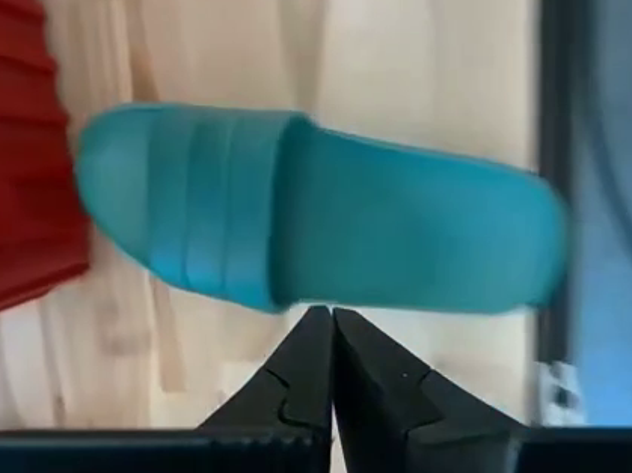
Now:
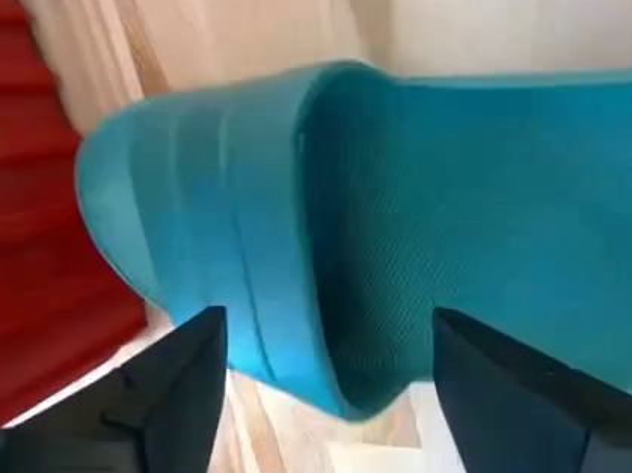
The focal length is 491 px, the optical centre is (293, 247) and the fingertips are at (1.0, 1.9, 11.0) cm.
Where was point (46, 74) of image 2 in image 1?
[48, 61]
